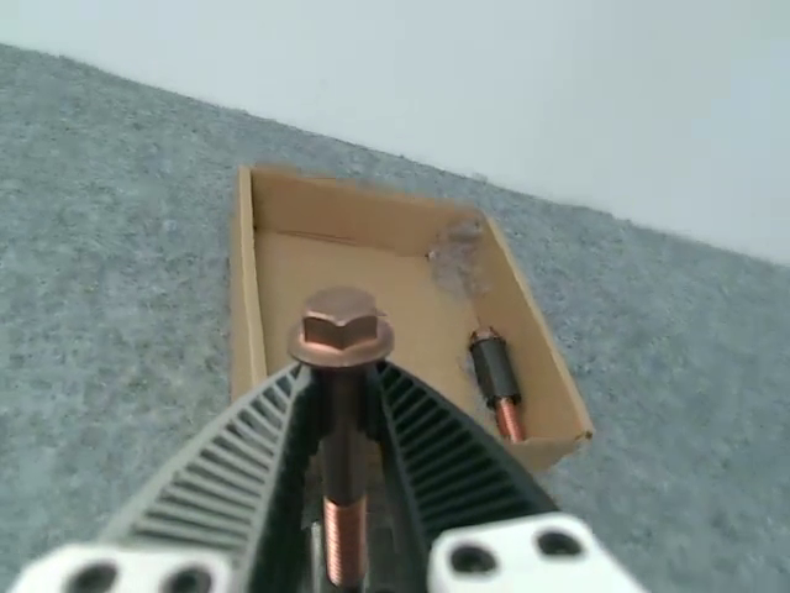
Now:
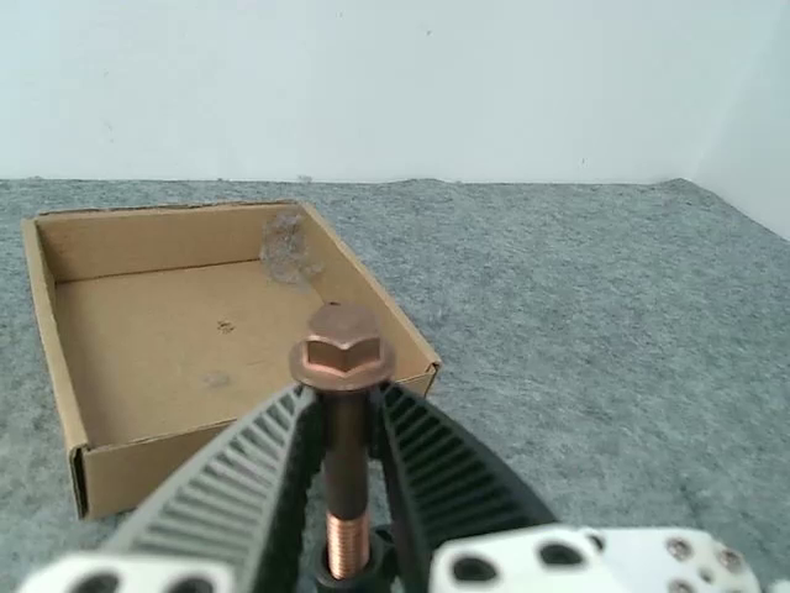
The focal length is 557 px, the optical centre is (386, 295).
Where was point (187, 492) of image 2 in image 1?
on the gripper
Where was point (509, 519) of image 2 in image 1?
on the gripper
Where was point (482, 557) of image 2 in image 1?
on the gripper
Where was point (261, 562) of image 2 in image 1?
on the gripper
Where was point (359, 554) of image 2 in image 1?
moved
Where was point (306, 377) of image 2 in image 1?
moved
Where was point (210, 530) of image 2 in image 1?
on the gripper
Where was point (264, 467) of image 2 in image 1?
on the gripper
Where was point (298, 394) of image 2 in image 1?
on the gripper
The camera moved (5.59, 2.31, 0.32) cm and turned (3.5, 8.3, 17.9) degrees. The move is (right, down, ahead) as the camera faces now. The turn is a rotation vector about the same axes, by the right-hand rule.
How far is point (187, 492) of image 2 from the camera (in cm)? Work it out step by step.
Match in image 1: it moves with the camera, so can't triangulate
Depth by eye ~ 9.4 cm
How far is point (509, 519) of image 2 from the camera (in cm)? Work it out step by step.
Match in image 1: it moves with the camera, so can't triangulate
Depth by eye ~ 8.8 cm
